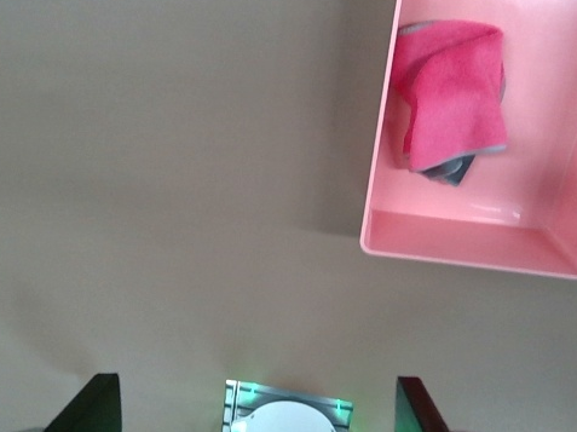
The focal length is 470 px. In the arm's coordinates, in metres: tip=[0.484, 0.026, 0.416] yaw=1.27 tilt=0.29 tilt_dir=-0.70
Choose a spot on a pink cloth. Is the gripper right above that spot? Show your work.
Pink cloth: pixel (449, 68)
Going straight down, the gripper lands at: (322, 136)
Gap right in the image ≈ 0.128 m
Gap up in the image ≈ 0.081 m
Image right, in the arm's axes = (cos(yaw), sin(yaw)) = (cos(1.27), sin(1.27)) = (0.296, 0.955)
Image up, in the arm's axes = (-sin(yaw), cos(yaw)) = (-0.955, 0.296)
Move = gap right × image right + gap up × image up = 0.128 × (0.296, 0.955) + 0.081 × (-0.955, 0.296) = (-0.039, 0.146) m
New position = tip + move = (0.484, 0.026) + (-0.039, 0.146) = (0.445, 0.172) m
Distance to move = √((-0.039)² + 0.146²) = 0.151 m
Lined up (within 0.02 m)? 0.151 ≥ 0.02, so no
